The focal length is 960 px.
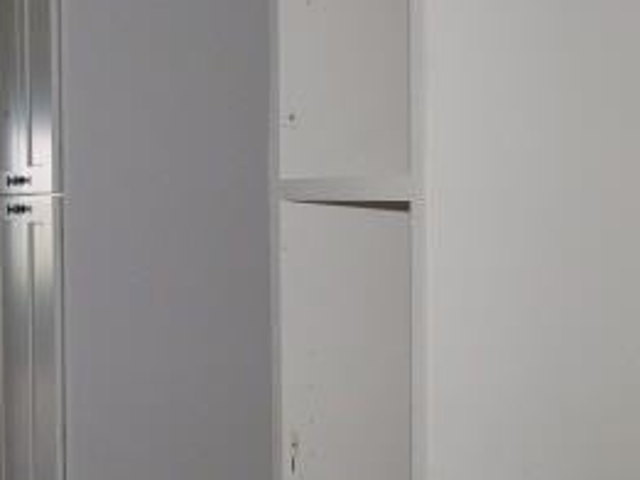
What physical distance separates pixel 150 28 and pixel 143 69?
108mm

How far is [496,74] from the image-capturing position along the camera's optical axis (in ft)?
3.82

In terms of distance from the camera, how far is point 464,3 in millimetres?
1134

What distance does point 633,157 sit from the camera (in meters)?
1.33

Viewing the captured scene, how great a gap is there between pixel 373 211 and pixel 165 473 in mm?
1325

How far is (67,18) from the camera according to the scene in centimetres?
236

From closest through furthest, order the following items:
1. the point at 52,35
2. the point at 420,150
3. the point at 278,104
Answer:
the point at 420,150
the point at 278,104
the point at 52,35

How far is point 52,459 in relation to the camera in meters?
2.47

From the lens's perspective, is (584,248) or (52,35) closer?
(584,248)

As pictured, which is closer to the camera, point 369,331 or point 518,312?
point 518,312

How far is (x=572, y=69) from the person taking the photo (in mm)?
1239

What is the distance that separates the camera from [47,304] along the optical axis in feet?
8.12

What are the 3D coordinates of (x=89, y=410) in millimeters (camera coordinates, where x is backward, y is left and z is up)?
(-2420, 576, -426)

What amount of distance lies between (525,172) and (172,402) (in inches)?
61.5

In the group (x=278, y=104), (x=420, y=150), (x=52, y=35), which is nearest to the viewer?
(x=420, y=150)

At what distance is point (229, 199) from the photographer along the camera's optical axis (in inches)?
103

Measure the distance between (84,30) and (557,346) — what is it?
1.59 m

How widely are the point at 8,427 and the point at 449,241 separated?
2106mm

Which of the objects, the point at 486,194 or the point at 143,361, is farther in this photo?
the point at 143,361

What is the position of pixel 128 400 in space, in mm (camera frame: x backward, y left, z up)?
(-2470, 488, -410)

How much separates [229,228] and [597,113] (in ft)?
4.84

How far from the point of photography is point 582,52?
125cm

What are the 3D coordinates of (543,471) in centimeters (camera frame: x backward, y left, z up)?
(-124, -29, -30)
